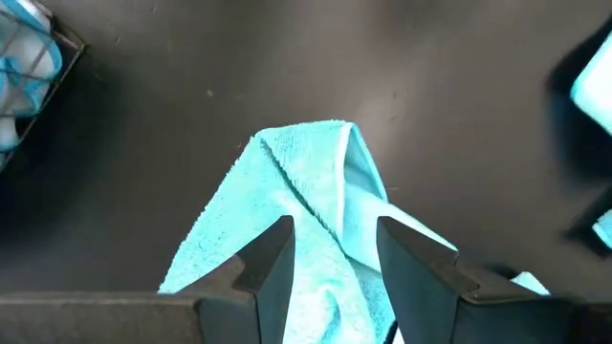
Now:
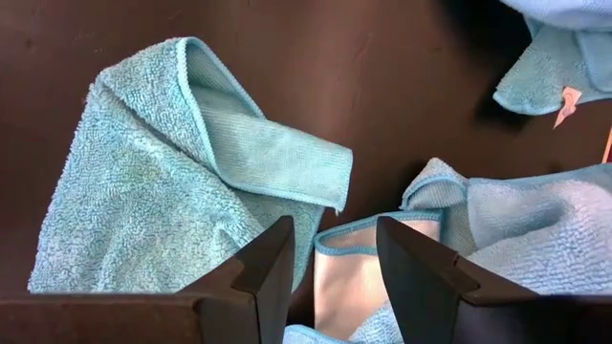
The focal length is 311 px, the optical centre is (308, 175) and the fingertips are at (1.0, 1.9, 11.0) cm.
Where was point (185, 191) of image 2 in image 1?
[306, 249]
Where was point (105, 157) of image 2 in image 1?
[248, 203]
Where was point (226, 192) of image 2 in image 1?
[344, 262]
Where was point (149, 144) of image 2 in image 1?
[290, 204]
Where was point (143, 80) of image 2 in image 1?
[303, 150]
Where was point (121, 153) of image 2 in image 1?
[263, 203]
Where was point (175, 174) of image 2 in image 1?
[304, 234]
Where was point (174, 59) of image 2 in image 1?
[337, 138]
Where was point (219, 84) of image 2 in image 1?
[358, 163]
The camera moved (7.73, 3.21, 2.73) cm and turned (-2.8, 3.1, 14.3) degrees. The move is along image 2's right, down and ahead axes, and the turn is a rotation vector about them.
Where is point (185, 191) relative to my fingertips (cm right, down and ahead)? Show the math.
Same point in image 1: (306, 249)
Lens distortion: small
Without the rotation = (306, 249) rotated by (2.8, -3.1, -14.3) degrees = (306, 234)
Shift in x = 306 - 185 = 121 px
Pixels from centre = 306 - 308 = -2 px
Depth = (focal length · move right - pixels from centre · move ahead) / shift = (311 · 7.73 - (-2) · 2.73) / 121 = (2404.03 - (-5.46)) / 121 = 2409.49 / 121 = 19.9 cm
Right of the camera = (x - centre x) · depth / focal length = (185 - 308) · 19.9 / 311 = -7.9 cm
Down from the camera = (y - centre y) · depth / focal length = (191 - 175) · 19.9 / 311 = 1.0 cm
Offset = (right, down, depth) - fingertips = (-7.9, 1.0, 19.9) - (1.0, 1.9, 11.0) = (-8.9, -0.9, 8.9) cm
Would closing now pinch that exact spot? no
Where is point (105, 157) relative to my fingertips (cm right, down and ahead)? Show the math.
Same point in image 1: (248, 203)
Lens distortion: small
Without the rotation = (248, 203) rotated by (2.8, -3.1, -14.3) degrees = (238, 204)
Shift in x = 238 - 105 = 133 px
Pixels from centre = 238 - 308 = -70 px
Depth = (focal length · move right - pixels from centre · move ahead) / shift = (311 · 7.73 - (-70) · 2.73) / 133 = (2404.03 - (-191.1)) / 133 = 2595.13 / 133 = 19.5 cm
Right of the camera ≈ -12.9 cm
Down from the camera ≈ -1.1 cm
Offset = (right, down, depth) - fingertips = (-12.9, -1.1, 19.5) - (1.0, 1.9, 11.0) = (-13.9, -3.0, 8.5) cm
Would closing now pinch that exact spot? no
